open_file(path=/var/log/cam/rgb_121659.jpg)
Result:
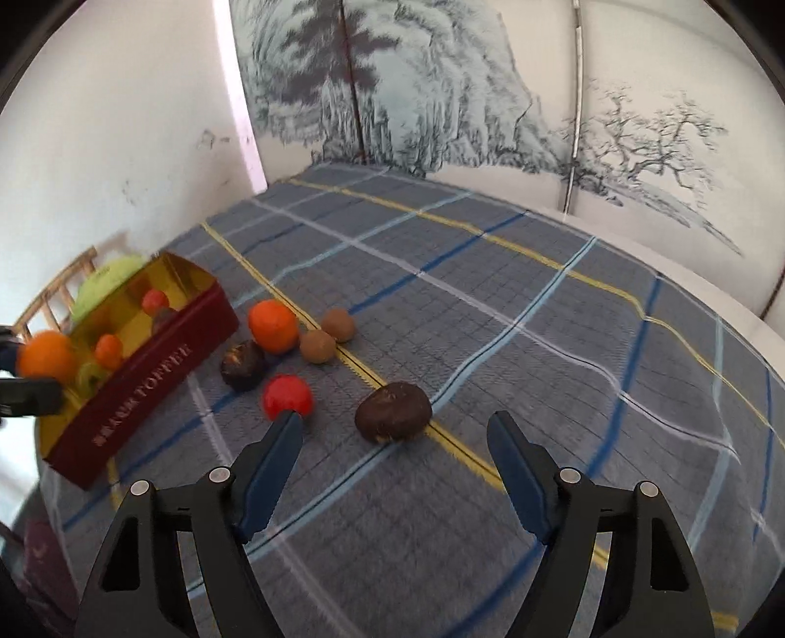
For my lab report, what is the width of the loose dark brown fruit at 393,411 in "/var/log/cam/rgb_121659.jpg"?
40 mm
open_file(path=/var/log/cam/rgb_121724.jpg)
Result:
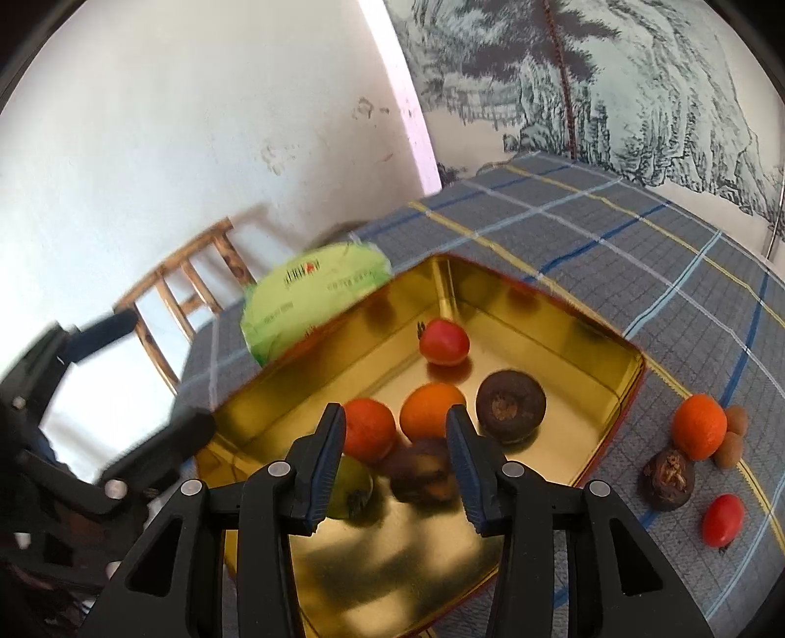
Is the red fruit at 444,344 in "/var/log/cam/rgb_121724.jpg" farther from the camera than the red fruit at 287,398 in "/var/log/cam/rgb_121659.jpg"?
yes
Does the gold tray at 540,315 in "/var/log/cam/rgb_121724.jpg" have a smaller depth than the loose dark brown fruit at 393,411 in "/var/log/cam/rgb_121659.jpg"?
no
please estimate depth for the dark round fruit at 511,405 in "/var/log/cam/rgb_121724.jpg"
153 mm
